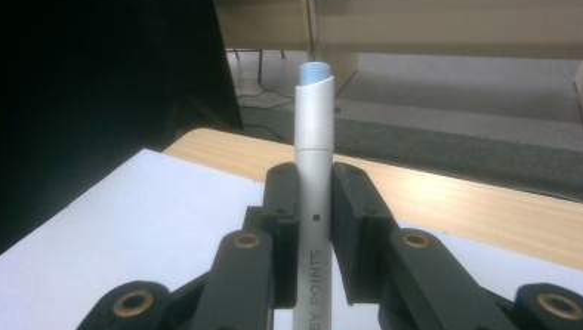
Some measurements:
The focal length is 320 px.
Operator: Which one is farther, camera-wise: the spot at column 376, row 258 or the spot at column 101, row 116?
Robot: the spot at column 101, row 116
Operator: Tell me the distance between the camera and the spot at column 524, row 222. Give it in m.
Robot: 0.300 m
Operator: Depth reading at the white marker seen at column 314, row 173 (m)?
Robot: 0.087 m
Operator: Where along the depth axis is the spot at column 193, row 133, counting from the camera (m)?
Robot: 0.511 m
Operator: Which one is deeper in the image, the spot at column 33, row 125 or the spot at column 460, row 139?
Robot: the spot at column 460, row 139
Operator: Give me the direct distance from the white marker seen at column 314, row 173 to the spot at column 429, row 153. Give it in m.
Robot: 1.435 m
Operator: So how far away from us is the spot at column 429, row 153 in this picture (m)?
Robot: 1.395 m
